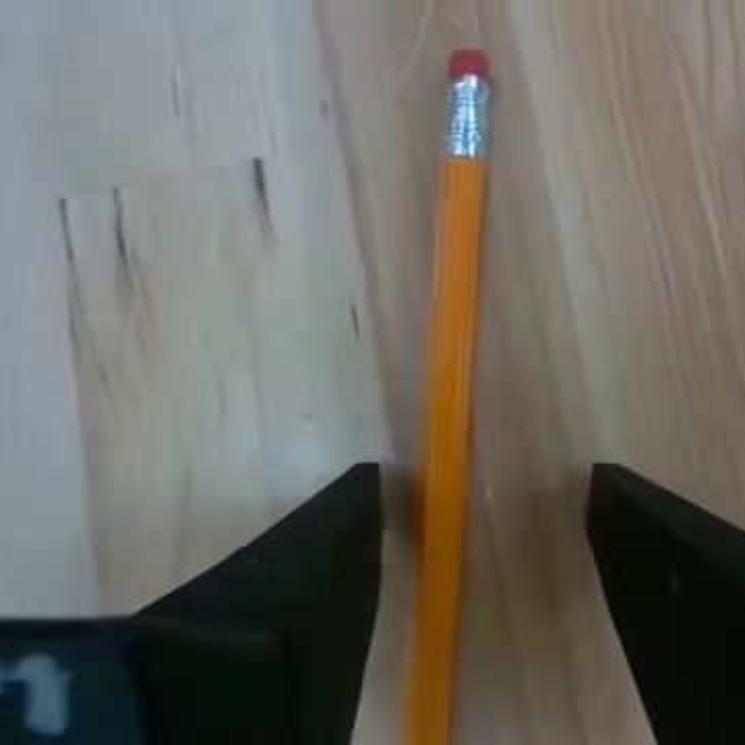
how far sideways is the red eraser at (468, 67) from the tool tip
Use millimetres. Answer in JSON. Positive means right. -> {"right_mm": -5}
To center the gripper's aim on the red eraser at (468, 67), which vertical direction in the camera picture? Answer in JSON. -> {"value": "up"}
